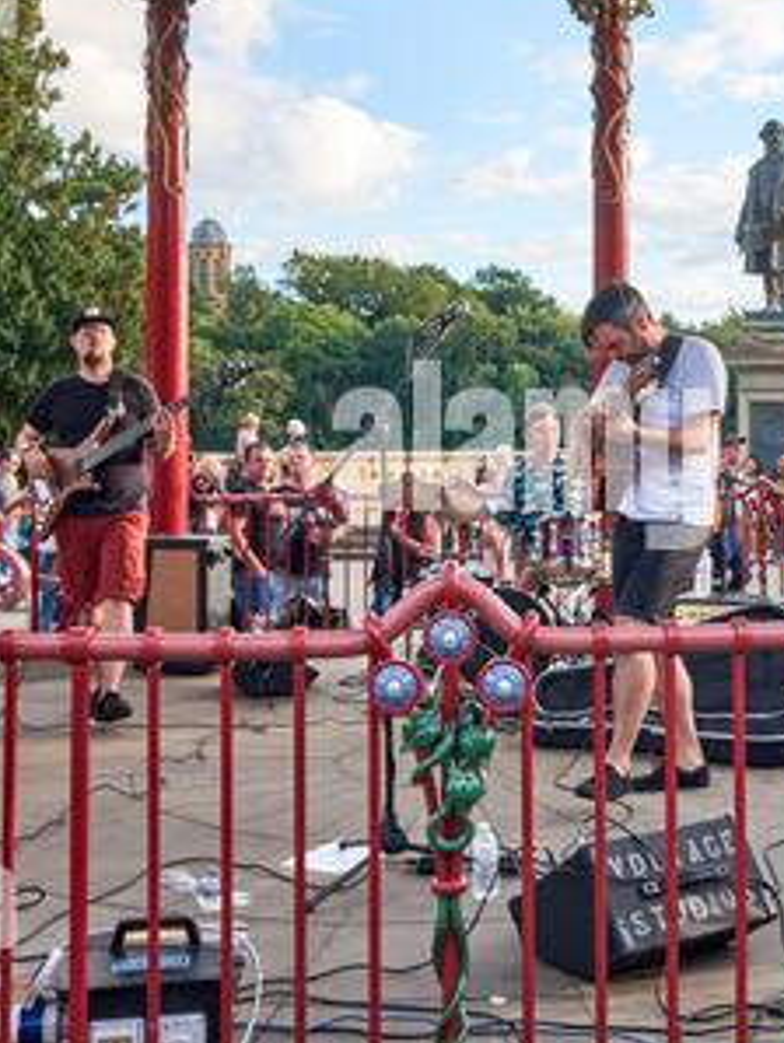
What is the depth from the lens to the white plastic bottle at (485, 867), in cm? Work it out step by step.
Opposite edges: (484, 820), (484, 903)
True size parallel to the image plane ≈ 25.9 cm
Size in the image = 903 - 820 = 83 px
Focal length ≈ 1400 px
Distance from the camera = focal length · true size / size in the image = 1400 · 25.9 / 83 = 436.9 cm
